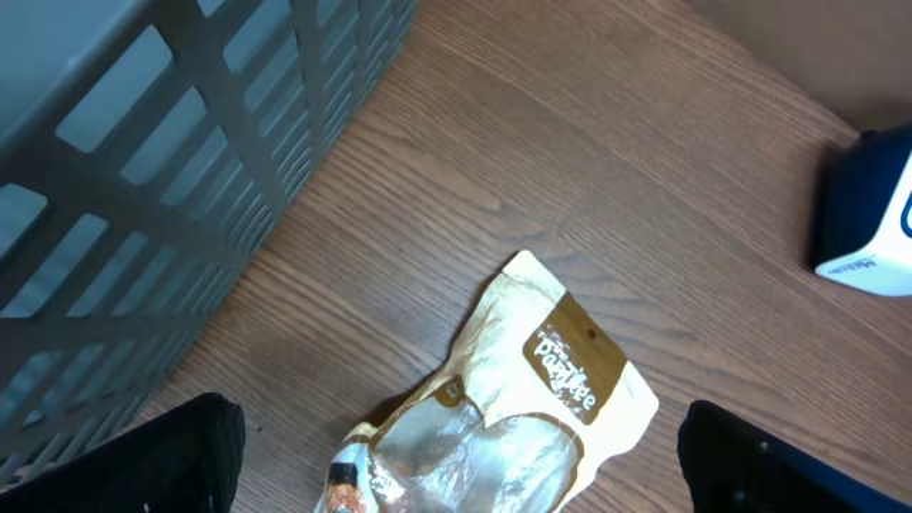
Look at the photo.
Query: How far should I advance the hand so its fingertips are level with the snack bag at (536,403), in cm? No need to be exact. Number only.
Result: 15
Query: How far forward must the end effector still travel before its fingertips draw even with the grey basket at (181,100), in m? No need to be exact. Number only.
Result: 0.04
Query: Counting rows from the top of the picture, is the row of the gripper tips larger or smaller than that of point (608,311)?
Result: larger
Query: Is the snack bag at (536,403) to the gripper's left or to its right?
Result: right
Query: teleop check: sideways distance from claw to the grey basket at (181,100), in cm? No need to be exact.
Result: 7 left
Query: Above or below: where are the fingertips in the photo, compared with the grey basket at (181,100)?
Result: below
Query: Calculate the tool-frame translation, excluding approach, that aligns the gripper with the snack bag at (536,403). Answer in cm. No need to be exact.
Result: 5 right, 14 down
